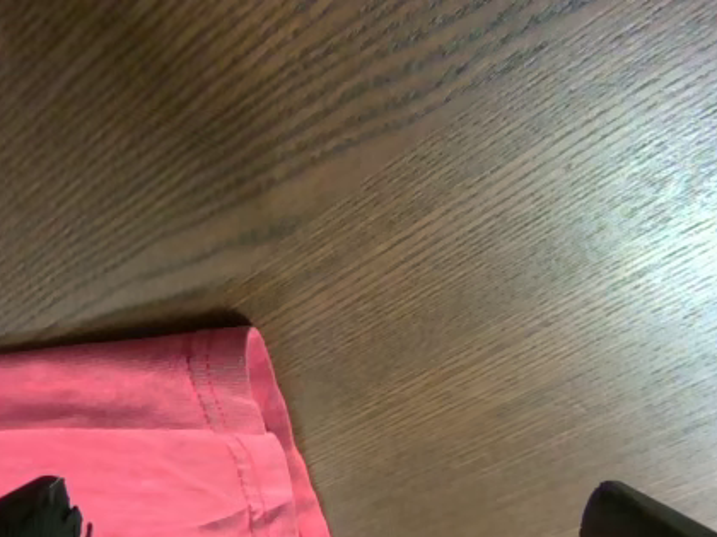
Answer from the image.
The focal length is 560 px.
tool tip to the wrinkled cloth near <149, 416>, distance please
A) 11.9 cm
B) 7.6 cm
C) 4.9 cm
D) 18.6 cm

A)

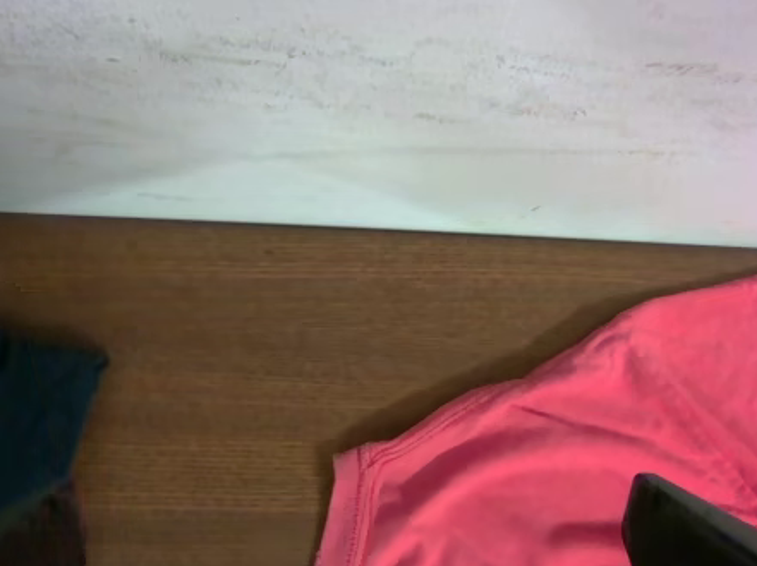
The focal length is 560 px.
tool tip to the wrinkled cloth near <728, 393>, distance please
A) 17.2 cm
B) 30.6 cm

B)

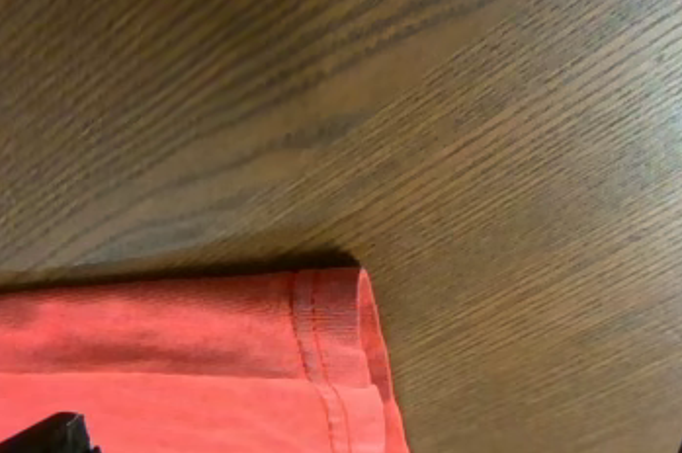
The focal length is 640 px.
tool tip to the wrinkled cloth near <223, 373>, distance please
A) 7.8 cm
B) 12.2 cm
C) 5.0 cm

B)

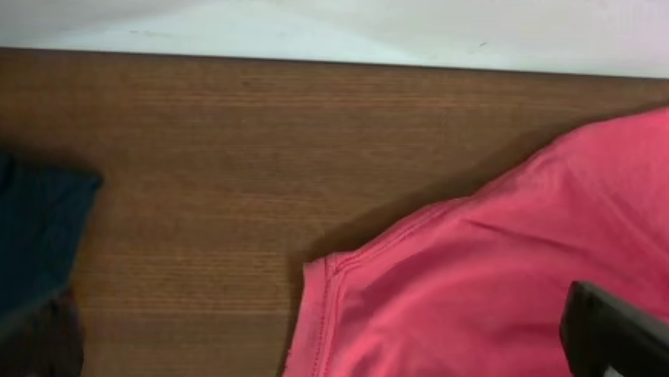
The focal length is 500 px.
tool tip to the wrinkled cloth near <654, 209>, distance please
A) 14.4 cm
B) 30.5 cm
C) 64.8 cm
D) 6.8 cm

B)

